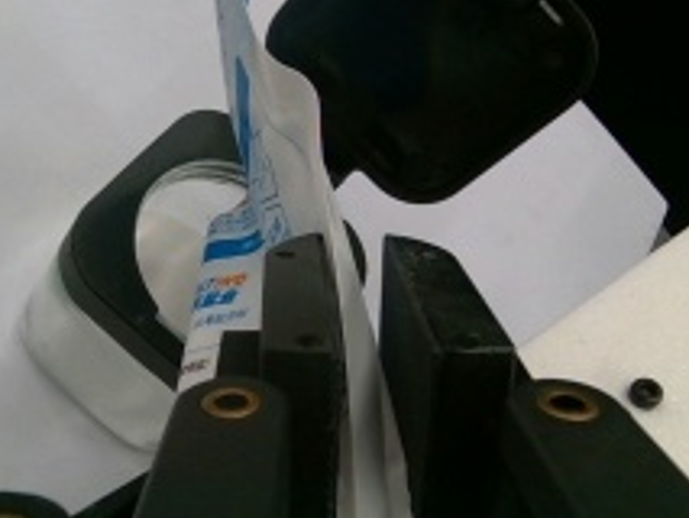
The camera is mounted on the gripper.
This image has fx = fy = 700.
What's the spatial distance between the surface at (354,163) and the surface at (506,137)? [cm] -> 4.6 centimeters
What's the spatial distance between the surface at (515,390) and the surface at (493,377)? [cm] -> 0.3 centimeters
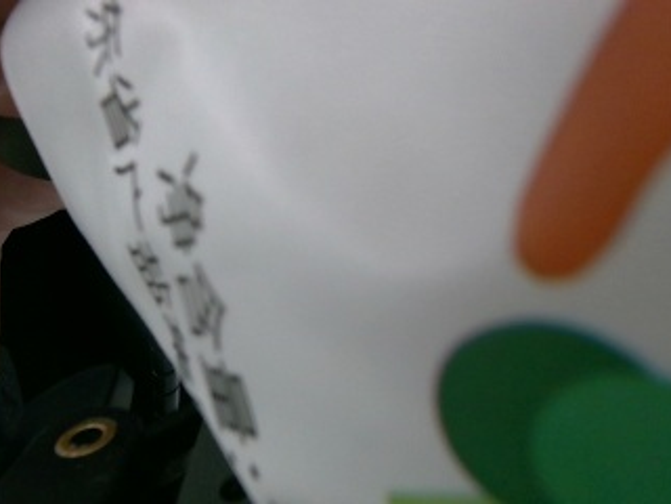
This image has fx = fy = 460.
What's the spatial distance between the surface at (149,376) and the surface at (93,374)? [cm] -> 3.2 centimeters
What's the spatial distance between the surface at (124,379) and the surface at (131,391)? [cm] -> 0.9 centimeters
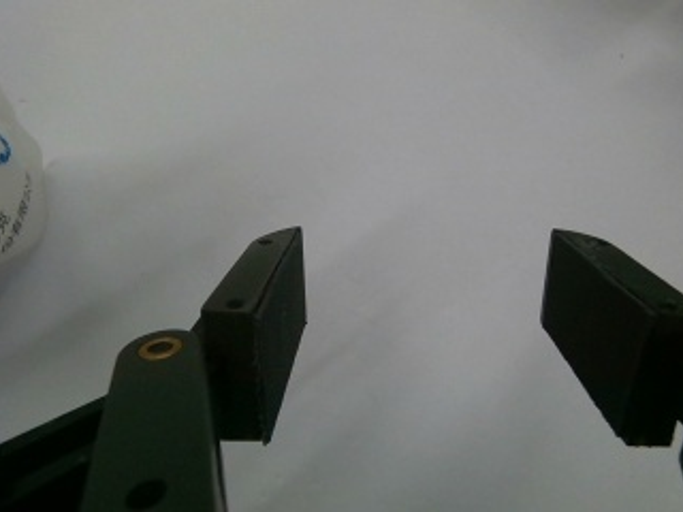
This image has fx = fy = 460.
What's the spatial distance between the surface at (302,37) and the surface at (77,289)? [cm] -> 14.1 centimeters
What's the spatial distance between the surface at (205,269) and the surface at (440,380)? [cm] -> 8.7 centimeters
